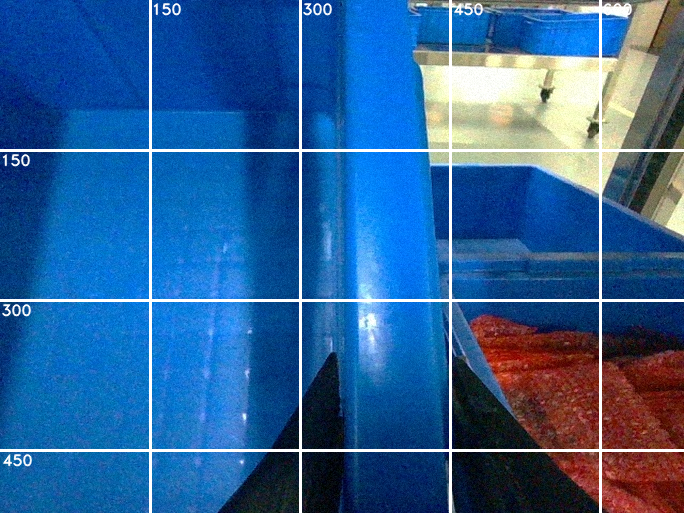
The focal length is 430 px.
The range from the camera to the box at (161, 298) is 23.5 cm.
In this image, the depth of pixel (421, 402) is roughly 7.4 cm.
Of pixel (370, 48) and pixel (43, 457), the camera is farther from pixel (43, 457).
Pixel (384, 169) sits 8.5 cm from the camera.
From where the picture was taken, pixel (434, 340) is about 7.7 cm away.
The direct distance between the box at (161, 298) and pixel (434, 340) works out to 19.7 cm.
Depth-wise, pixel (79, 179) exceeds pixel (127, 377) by 4.2 cm.
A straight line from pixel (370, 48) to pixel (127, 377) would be 20.0 cm long.
